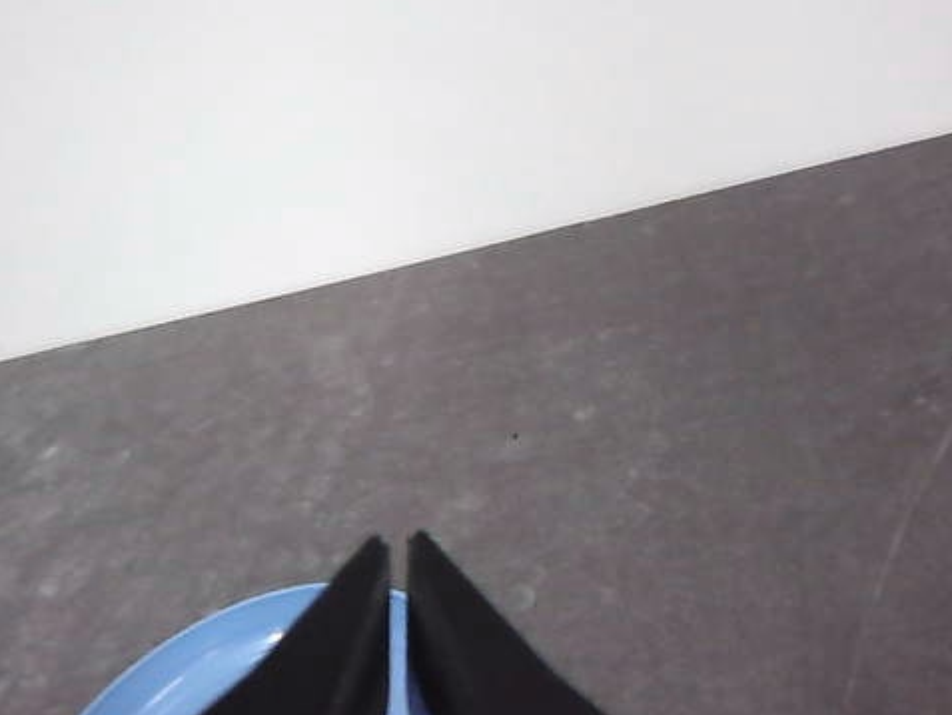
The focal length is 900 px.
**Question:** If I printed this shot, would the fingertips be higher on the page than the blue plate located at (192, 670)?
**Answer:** Yes.

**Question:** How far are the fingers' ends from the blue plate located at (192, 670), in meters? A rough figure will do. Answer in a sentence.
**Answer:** The blue plate sits 0.33 m from the gripper's fingertips.

